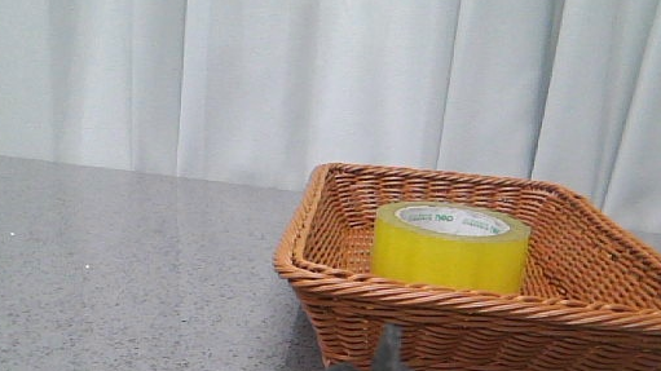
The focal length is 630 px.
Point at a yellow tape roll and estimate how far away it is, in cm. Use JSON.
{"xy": [441, 243], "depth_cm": 40.9}
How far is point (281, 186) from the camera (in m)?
0.80
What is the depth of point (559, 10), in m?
0.72
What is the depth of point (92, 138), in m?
0.78
